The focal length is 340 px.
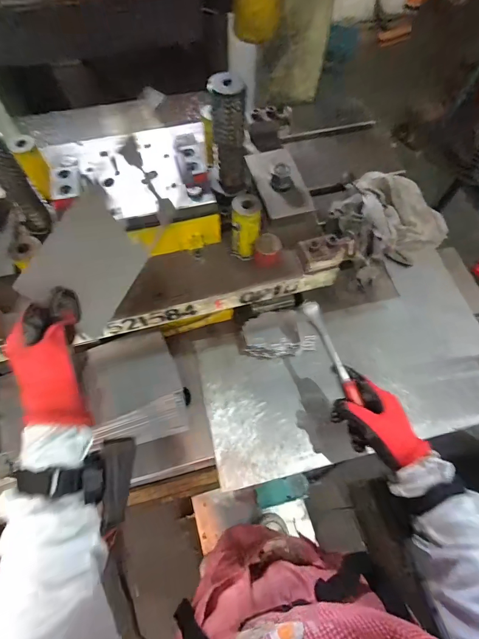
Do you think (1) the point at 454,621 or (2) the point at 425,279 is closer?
(1) the point at 454,621

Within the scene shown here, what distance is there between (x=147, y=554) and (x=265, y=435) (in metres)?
0.96

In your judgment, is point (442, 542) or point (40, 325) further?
point (442, 542)

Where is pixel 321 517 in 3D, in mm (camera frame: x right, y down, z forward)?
(304, 731, 1252)

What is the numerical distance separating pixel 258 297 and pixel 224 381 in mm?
162

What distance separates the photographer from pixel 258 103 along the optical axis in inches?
36.09

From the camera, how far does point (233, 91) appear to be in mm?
437

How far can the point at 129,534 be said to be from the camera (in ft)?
3.94

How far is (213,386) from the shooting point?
0.60 meters

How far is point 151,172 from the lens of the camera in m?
0.52

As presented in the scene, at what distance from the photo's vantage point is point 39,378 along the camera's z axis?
0.990ft

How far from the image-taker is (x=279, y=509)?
122.1cm

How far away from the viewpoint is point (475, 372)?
2.063 ft

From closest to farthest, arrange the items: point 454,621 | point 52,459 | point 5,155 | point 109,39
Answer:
point 52,459 → point 454,621 → point 5,155 → point 109,39

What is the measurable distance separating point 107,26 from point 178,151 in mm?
888

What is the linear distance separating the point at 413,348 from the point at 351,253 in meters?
0.24

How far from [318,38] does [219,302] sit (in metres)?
0.70

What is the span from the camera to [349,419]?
0.44 meters

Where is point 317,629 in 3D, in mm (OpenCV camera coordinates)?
(56, 223, 243)

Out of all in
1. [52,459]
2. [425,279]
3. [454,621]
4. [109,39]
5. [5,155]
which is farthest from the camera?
[109,39]

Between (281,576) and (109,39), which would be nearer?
(281,576)

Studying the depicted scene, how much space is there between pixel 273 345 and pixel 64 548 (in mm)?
387

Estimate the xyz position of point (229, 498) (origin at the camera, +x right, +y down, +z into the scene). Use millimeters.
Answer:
(-35, 646, 1228)
